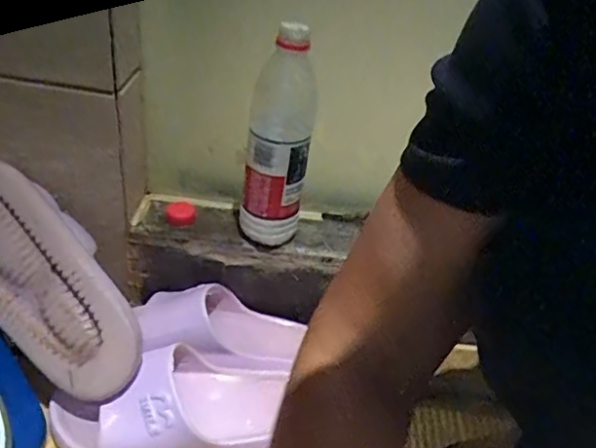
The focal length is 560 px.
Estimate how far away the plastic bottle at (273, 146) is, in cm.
54.5
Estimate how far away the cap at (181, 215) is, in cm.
61.5
